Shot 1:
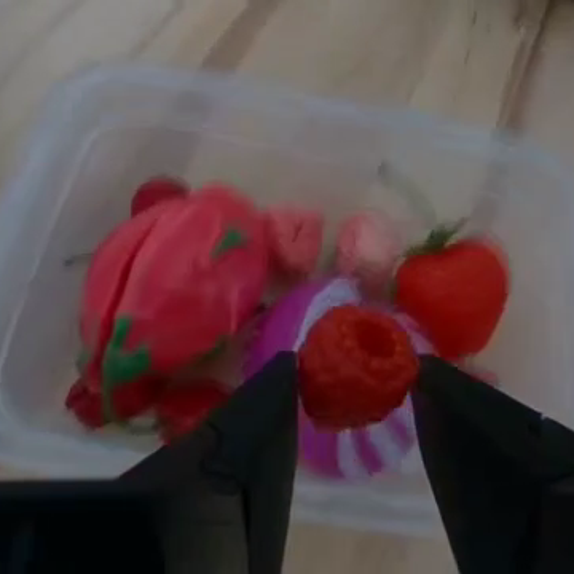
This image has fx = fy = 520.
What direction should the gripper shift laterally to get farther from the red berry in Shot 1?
right
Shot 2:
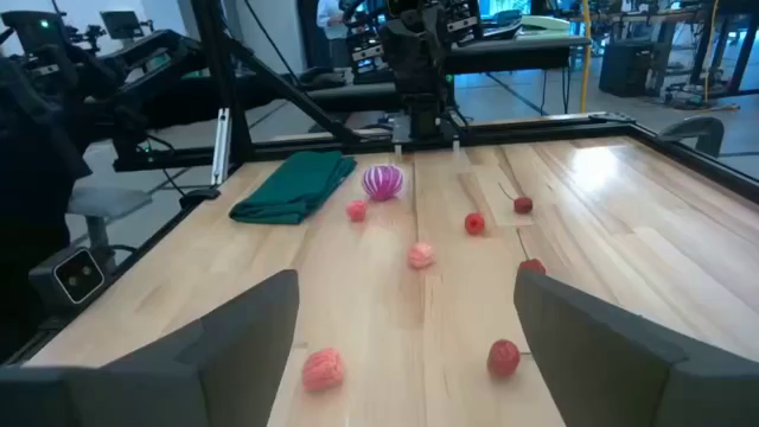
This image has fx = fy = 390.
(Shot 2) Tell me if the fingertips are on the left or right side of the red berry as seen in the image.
left
